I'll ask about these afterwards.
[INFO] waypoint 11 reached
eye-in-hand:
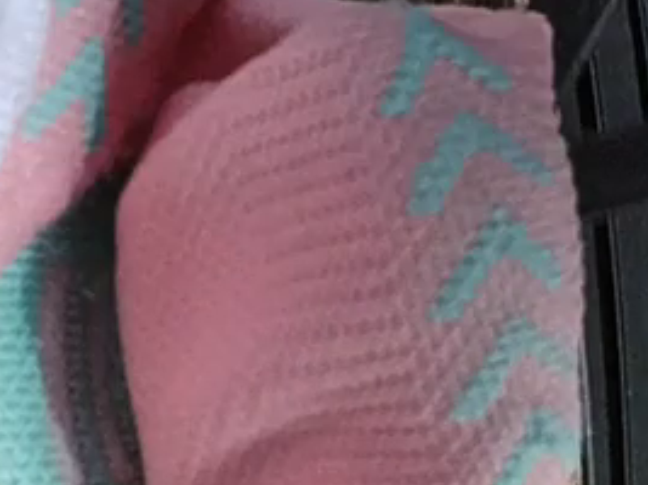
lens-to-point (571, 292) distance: 6.8 centimeters
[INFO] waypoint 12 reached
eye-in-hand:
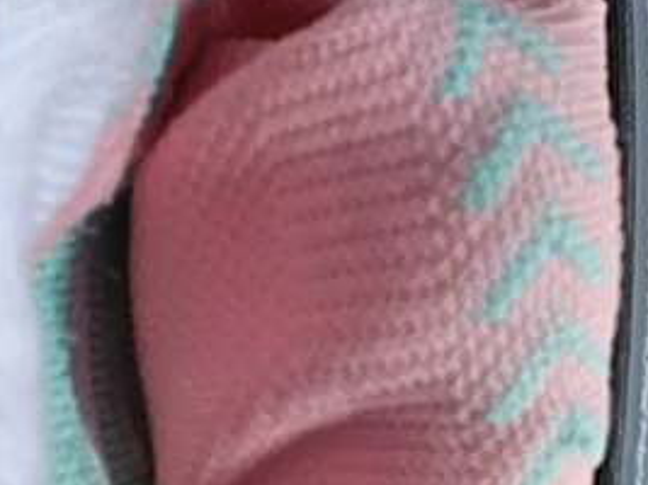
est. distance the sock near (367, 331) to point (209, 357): 1.2 centimeters
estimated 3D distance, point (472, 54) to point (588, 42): 1.4 centimeters
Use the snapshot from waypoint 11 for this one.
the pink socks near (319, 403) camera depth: 6.4 centimeters
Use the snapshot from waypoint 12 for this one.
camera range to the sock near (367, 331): 5.9 centimeters
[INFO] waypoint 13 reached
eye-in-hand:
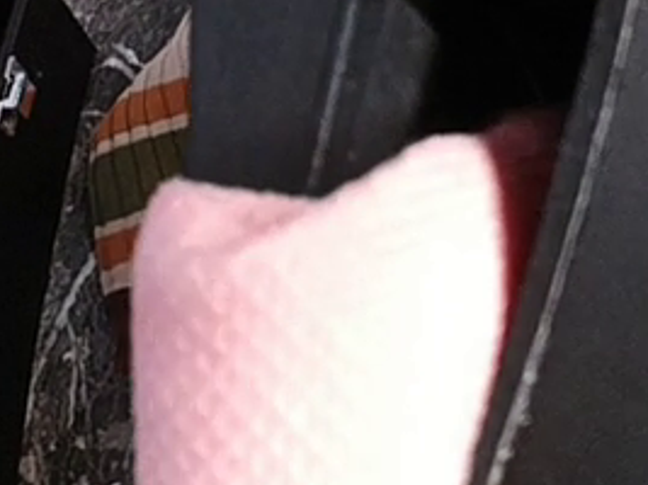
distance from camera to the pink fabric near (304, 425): 5.2 centimeters
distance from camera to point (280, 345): 5.2 centimeters
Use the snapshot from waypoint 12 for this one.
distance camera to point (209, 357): 6.2 centimeters
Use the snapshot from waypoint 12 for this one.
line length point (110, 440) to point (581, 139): 4.6 centimeters
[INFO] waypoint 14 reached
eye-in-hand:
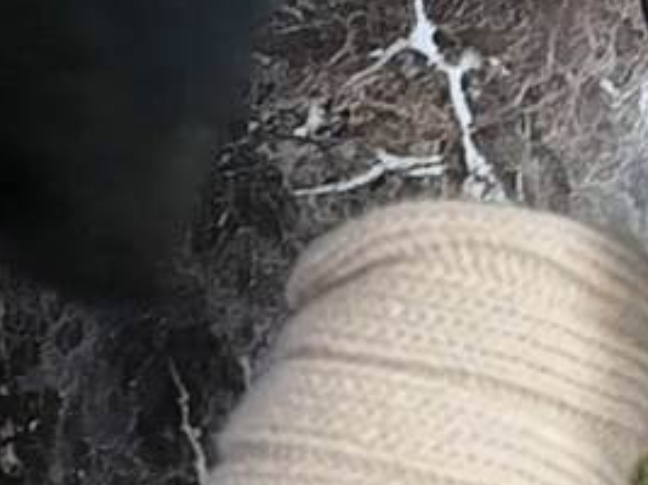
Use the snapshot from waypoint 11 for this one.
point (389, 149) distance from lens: 6.4 centimeters
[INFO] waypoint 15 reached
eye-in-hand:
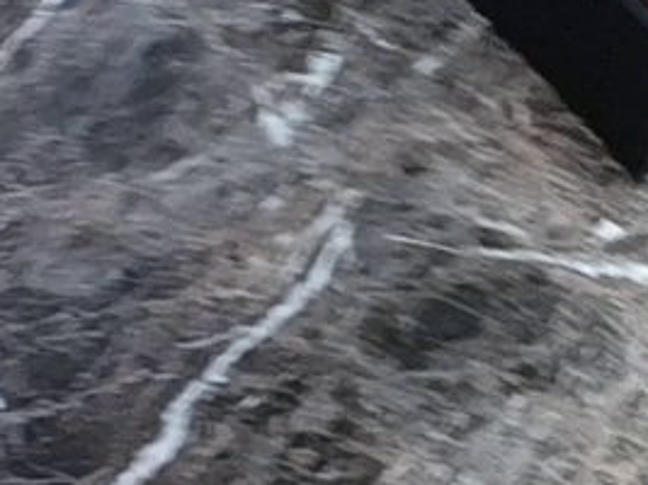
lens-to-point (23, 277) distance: 30.1 centimeters
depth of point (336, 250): 29.3 centimeters
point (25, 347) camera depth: 29.2 centimeters
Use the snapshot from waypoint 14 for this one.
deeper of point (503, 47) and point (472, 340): point (503, 47)
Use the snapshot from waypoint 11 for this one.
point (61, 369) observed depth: 7.3 centimeters
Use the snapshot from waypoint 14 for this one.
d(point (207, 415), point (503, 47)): 22.3 centimeters
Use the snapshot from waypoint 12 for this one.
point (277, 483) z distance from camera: 6.2 centimeters
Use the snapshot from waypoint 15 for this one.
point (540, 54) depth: 29.6 centimeters
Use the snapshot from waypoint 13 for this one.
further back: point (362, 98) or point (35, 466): point (35, 466)
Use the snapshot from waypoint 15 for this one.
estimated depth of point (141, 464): 27.4 centimeters
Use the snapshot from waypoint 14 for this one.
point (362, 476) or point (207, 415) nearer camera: point (362, 476)
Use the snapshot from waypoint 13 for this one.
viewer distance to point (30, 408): 35.4 centimeters
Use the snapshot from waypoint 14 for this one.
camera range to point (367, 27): 40.9 centimeters
